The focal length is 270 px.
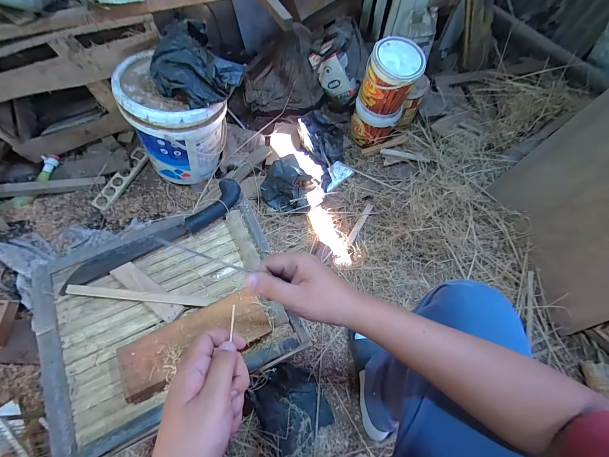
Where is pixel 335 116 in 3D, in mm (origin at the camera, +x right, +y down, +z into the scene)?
(147, -534, 1307)

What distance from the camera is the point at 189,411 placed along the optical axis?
0.747 ft

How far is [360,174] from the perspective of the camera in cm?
108.7

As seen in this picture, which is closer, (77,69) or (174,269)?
(174,269)

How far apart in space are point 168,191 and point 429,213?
37.75 inches

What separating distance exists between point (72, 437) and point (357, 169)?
3.410ft

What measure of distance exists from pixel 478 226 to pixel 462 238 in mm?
81

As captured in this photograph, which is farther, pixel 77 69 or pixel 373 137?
pixel 373 137

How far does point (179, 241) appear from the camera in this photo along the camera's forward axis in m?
0.548

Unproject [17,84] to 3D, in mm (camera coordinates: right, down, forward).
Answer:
(-840, -421, 804)

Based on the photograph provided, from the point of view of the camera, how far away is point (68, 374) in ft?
1.402

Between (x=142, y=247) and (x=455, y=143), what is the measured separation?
3.713ft

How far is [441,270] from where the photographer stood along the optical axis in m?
0.918

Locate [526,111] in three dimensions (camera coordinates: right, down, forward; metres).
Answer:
(0.853, -0.450, 1.058)

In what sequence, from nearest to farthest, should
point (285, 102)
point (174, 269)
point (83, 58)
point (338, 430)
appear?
point (174, 269) < point (338, 430) < point (83, 58) < point (285, 102)

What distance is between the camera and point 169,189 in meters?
1.040

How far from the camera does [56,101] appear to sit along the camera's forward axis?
112.2 cm

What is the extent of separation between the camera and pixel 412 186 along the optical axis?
100.2 cm

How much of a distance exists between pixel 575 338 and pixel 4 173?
2098mm

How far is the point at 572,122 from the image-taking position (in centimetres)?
76.2

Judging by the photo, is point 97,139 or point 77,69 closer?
point 77,69

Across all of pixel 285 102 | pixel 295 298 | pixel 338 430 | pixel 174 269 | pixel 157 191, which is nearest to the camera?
pixel 295 298

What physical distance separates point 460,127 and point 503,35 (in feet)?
2.564
